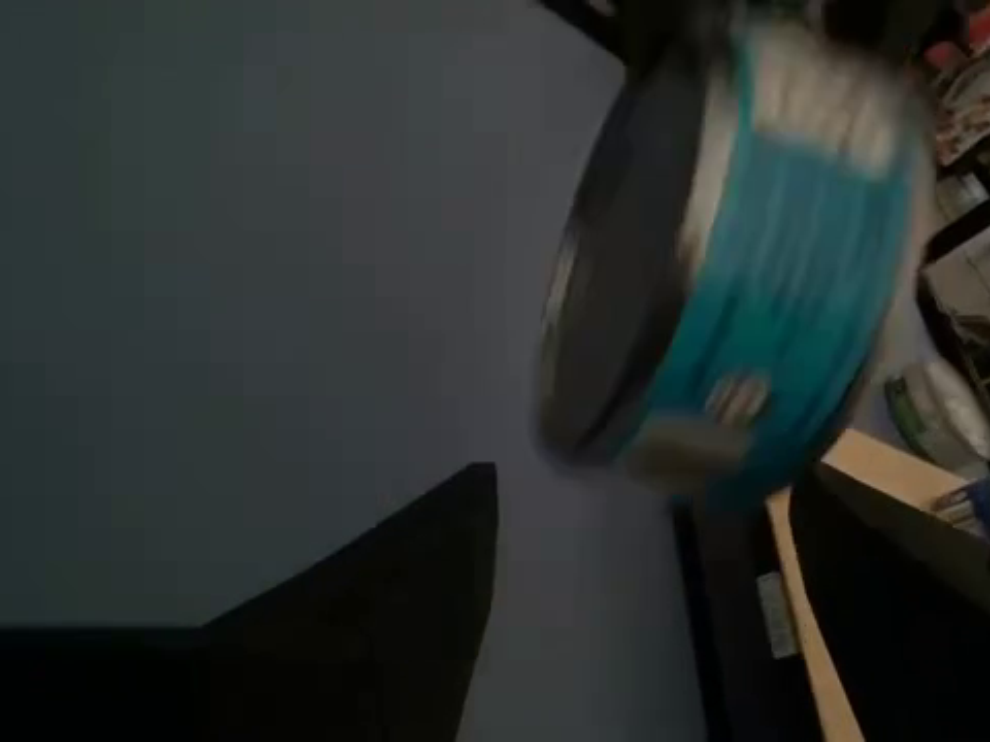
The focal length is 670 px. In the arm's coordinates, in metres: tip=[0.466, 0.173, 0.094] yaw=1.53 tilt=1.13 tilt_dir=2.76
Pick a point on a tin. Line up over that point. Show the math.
Tin: at (741, 246)
Spot straight below the gripper: (643, 489)
Gap right in the picture ≈ -0.020 m (measured in the arm's xy plane; from this camera angle, the point appears right of the landing spot)
Gap up in the picture ≈ 0.006 m
Picture right, in the arm's axes = (cos(yaw), sin(yaw)) = (cos(1.53), sin(1.53)) = (0.041, 0.999)
Picture up, in the arm's axes = (-sin(yaw), cos(yaw)) = (-0.999, 0.041)
Move = gap right × picture right + gap up × picture up = -0.020 × (0.041, 0.999) + 0.006 × (-0.999, 0.041) = (-0.007, -0.020) m
Target = tip + move = (0.466, 0.173) + (-0.007, -0.020) = (0.459, 0.153) m
Length of the move = √((-0.007)² + (-0.020)²) = 0.021 m
Already lined up (within 0.02 m)? 0.021 ≥ 0.02, so no
